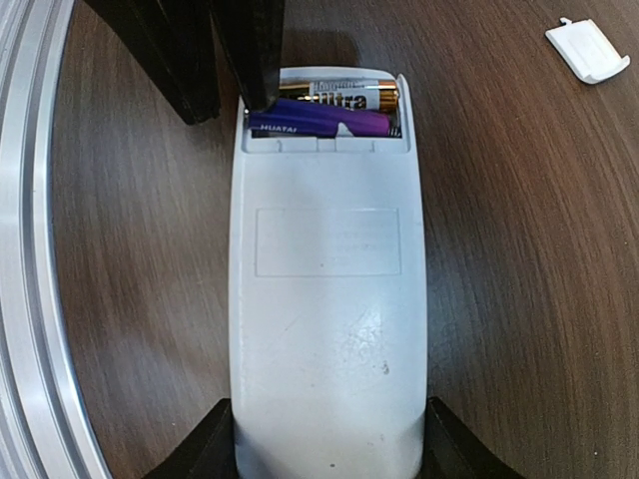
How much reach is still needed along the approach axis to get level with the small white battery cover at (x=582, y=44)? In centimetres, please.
Still 8.6 cm.
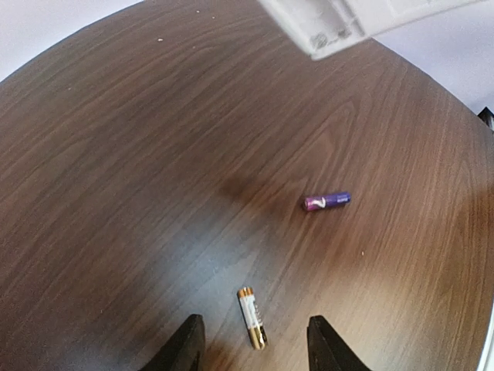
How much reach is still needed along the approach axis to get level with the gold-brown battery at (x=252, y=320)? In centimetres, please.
Still 4.9 cm.
